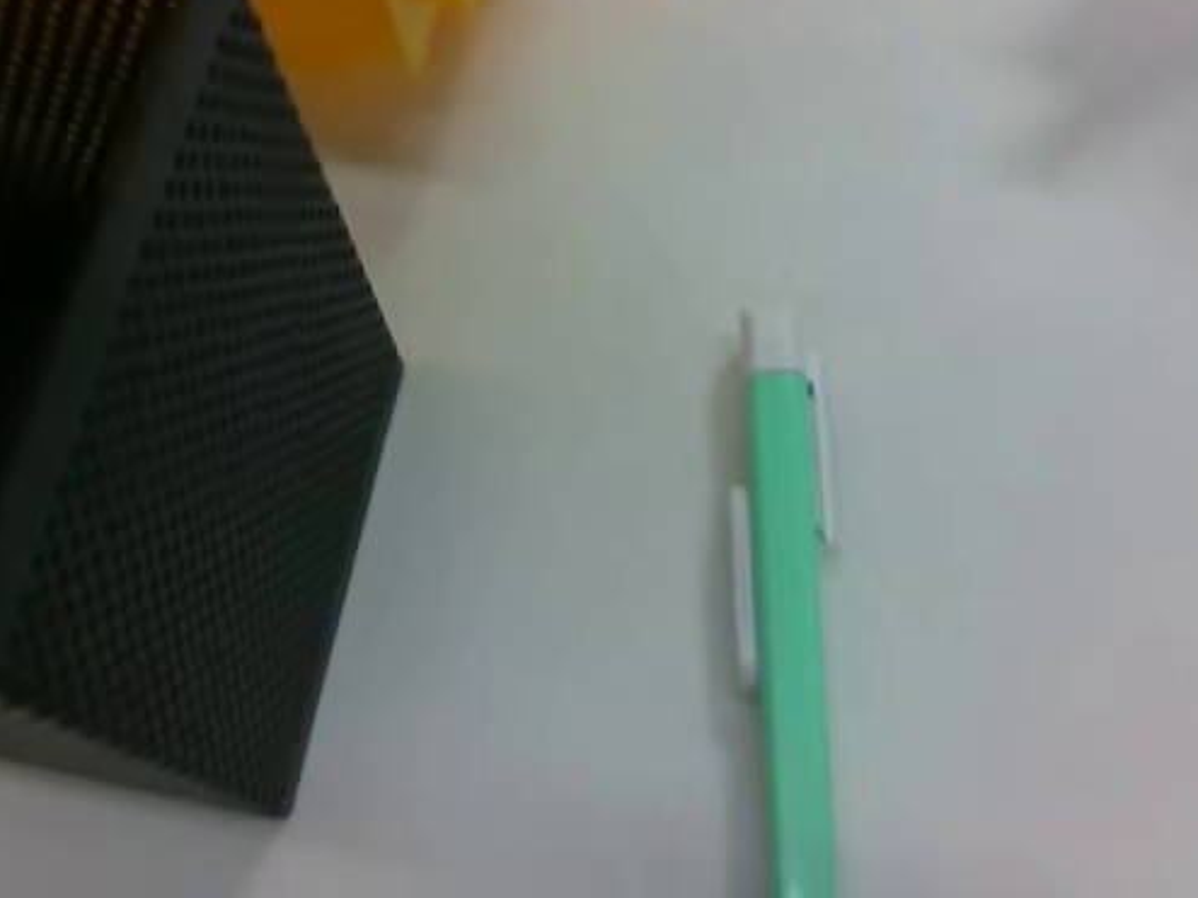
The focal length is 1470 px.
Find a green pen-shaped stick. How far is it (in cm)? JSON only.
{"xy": [785, 516], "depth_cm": 20.3}
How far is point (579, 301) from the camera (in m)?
0.236
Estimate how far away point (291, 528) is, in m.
0.190
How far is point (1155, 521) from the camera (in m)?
0.208
